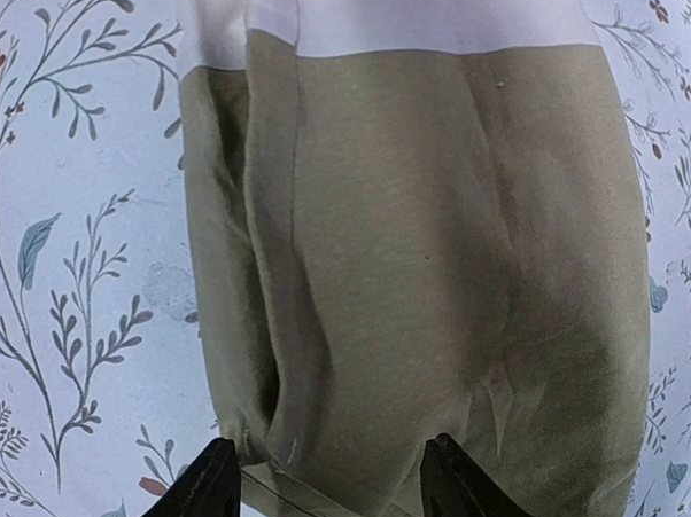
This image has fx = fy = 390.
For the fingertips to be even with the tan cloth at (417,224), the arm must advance 43 mm.
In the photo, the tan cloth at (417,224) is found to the right of the gripper.
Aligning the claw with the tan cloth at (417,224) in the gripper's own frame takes 26 mm right and 48 mm up.
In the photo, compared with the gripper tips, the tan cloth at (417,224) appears higher.
